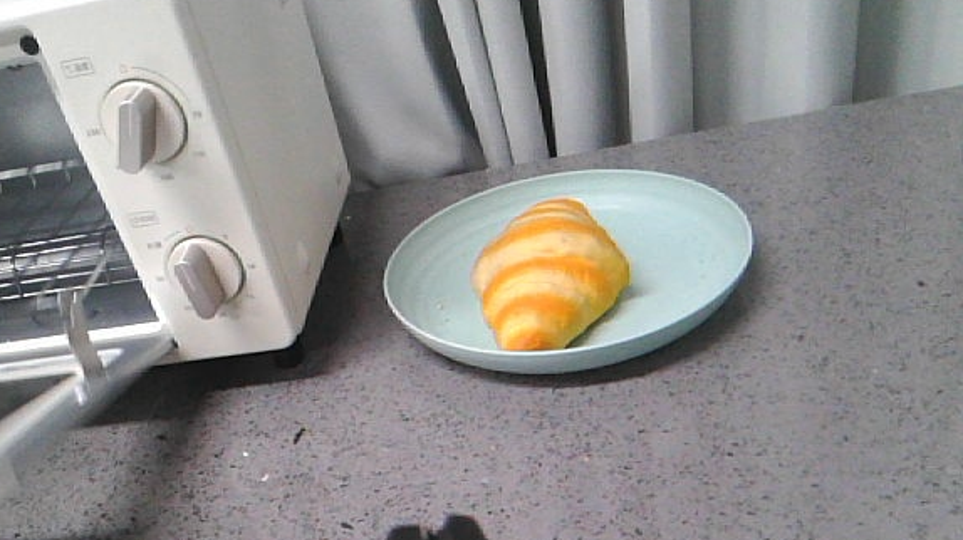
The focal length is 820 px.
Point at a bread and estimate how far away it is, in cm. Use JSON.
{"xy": [547, 277], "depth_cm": 41.0}
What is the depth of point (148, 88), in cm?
35.1
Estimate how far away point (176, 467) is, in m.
0.405
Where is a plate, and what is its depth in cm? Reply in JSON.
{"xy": [685, 235], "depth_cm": 47.2}
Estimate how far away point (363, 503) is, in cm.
35.7
